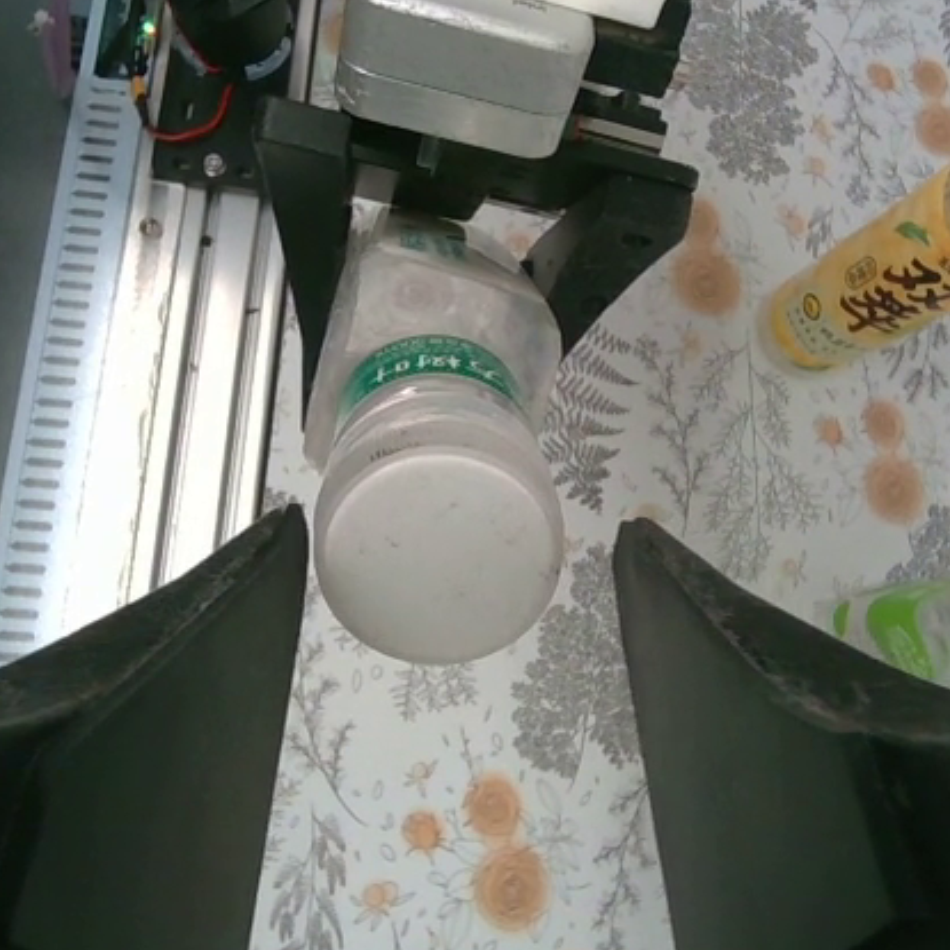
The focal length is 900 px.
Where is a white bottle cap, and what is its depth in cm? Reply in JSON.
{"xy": [436, 548], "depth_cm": 14.1}
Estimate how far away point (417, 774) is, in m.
0.471
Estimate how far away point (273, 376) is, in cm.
50.5
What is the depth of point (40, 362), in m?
0.483
